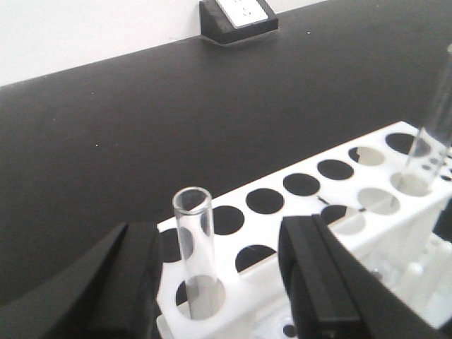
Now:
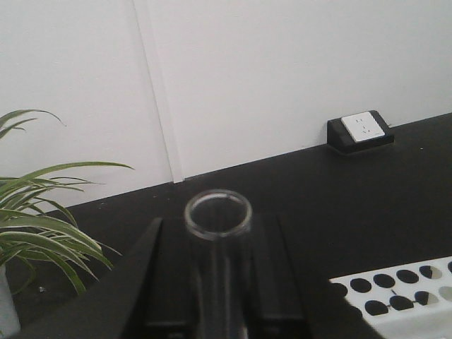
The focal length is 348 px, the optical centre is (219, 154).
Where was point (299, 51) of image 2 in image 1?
out of view
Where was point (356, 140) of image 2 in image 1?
[235, 26]
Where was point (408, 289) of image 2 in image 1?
[343, 190]
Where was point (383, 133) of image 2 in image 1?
[266, 16]
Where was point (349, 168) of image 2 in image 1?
[230, 59]
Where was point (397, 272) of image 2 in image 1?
[318, 165]
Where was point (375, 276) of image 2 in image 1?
[285, 179]
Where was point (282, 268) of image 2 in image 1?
on the gripper
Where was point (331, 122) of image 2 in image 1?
[204, 3]
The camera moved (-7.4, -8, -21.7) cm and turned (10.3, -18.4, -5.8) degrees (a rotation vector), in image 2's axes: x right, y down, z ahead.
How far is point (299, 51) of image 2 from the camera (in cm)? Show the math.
In image 1: out of view, so can't triangulate
Depth by eye ≈ 85.8 cm
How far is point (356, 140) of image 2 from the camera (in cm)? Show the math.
In image 1: (235, 26)
Lens distortion: small
Without the rotation = (235, 26) rotated by (-10.3, 18.4, 5.8) degrees = (360, 95)
Shift in y = 95 - 140 = -45 px
Pixels from centre = 95 - 154 = -59 px
Depth = (focal length * move down - pixels from centre * move ahead) / shift = (348 * (-8) - (-59) * (-21.7)) / (-45) = (-2784 - 1280.3) / (-45) = -4064.3 / (-45) = 90.3 cm
